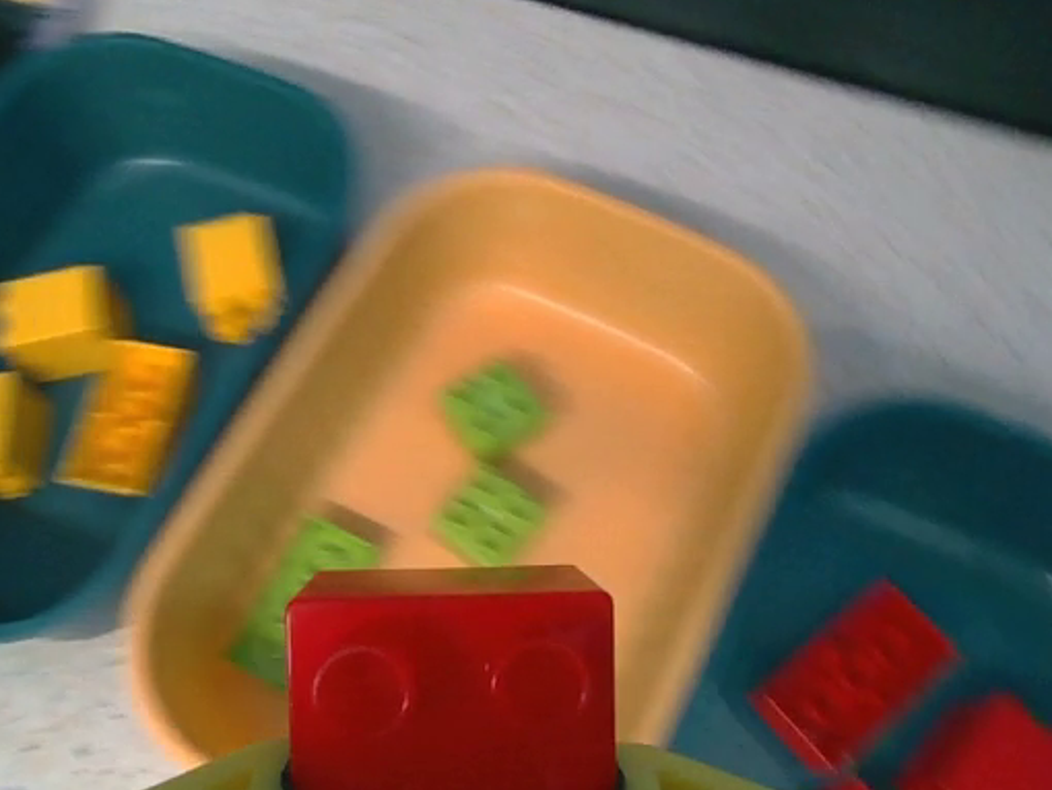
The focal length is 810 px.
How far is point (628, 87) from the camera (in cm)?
40.2
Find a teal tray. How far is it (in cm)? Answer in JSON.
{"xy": [108, 141], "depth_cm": 37.3}
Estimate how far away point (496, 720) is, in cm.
7.8
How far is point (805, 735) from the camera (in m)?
0.274
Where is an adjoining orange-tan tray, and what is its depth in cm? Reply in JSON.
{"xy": [663, 351], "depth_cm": 34.2}
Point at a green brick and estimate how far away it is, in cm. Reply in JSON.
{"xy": [494, 409], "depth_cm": 31.9}
